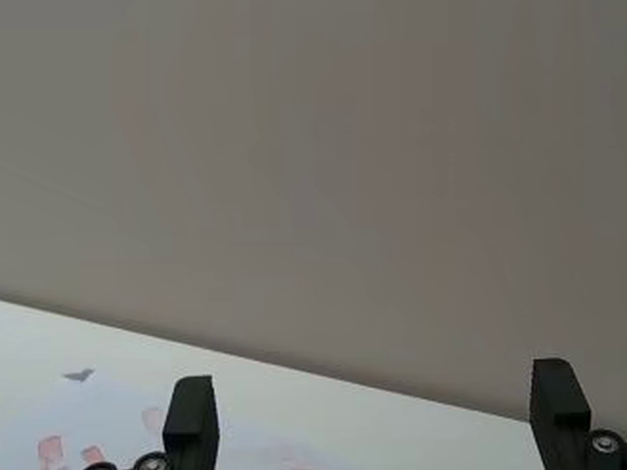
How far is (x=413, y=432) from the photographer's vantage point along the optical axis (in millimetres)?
439

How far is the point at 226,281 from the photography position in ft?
1.624

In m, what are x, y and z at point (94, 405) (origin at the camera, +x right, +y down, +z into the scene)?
(-0.131, 0.103, 0.465)

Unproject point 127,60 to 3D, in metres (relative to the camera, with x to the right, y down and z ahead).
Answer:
(-0.112, -0.106, 0.456)

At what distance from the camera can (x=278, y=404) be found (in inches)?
18.34

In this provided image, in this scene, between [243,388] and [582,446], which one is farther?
[243,388]

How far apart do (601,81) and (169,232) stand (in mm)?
282

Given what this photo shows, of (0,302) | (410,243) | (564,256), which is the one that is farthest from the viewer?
(0,302)

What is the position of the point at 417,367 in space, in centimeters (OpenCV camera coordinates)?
(6.4, 8.1, 46.4)

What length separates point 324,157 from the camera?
43.2 cm

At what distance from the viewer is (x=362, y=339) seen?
0.471 m

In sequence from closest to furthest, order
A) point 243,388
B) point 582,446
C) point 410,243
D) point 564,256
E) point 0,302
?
1. point 582,446
2. point 564,256
3. point 410,243
4. point 243,388
5. point 0,302

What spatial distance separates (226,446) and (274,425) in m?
0.031

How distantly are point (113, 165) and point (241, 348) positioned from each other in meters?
0.147

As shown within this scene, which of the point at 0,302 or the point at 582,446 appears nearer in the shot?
the point at 582,446

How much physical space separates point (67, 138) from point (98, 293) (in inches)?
4.47

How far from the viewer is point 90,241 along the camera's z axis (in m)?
0.527

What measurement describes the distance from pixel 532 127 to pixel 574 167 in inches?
1.18

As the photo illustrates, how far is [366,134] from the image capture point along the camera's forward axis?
1.364 ft

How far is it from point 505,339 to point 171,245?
221mm

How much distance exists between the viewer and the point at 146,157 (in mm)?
480

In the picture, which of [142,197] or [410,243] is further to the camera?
[142,197]

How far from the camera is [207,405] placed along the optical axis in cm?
15.9
